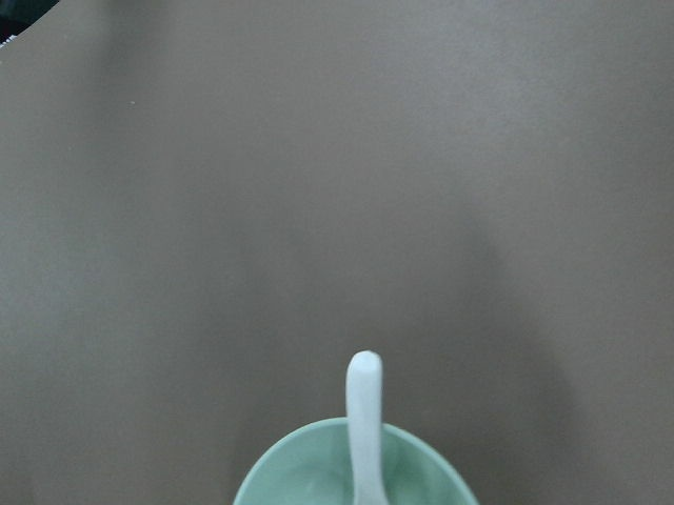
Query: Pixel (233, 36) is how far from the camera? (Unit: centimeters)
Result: 39.8 centimeters.
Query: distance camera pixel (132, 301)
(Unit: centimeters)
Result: 37.1 centimeters.
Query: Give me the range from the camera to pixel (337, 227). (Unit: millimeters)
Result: 328 millimeters.
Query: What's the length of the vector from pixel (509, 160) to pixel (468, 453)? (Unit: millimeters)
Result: 175 millimeters.
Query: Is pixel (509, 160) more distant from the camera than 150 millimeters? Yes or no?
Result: Yes.
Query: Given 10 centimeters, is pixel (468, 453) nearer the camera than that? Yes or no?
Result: No.
